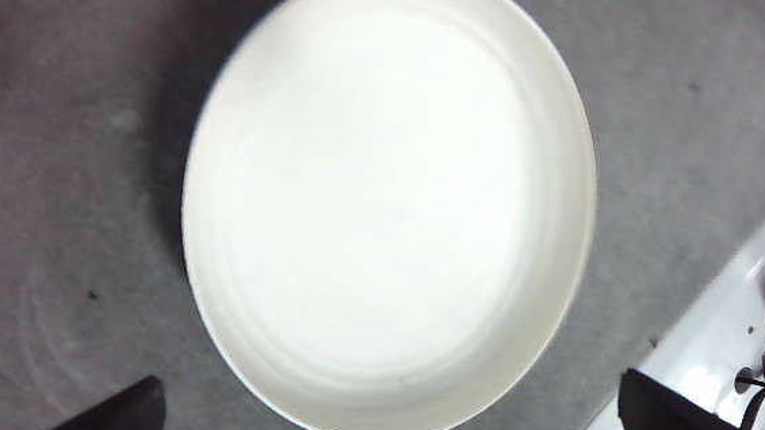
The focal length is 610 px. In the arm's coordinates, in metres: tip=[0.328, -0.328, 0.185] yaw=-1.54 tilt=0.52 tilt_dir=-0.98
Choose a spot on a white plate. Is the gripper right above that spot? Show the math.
White plate: at (389, 196)
Going straight down, the gripper lands at: (238, 282)
Offset right in the picture: about 0.071 m
Offset up in the picture: about 0.036 m
Picture right, in the arm's axes = (cos(yaw), sin(yaw)) = (cos(-1.54), sin(-1.54)) = (0.031, -1.000)
Picture up, in the arm's axes = (-sin(yaw), cos(yaw)) = (1.000, 0.031)
Move = offset right * picture right + offset up * picture up = 0.071 * (0.031, -1.000) + 0.036 * (1.000, 0.031) = (0.038, -0.070) m
Goal = tip + move = (0.328, -0.328) + (0.038, -0.070) = (0.366, -0.398) m
Distance to move = sqrt(0.038^2 + (-0.070)^2) = 0.080 m
Lined up (within 0.02 m)? 0.080 >= 0.02, so no
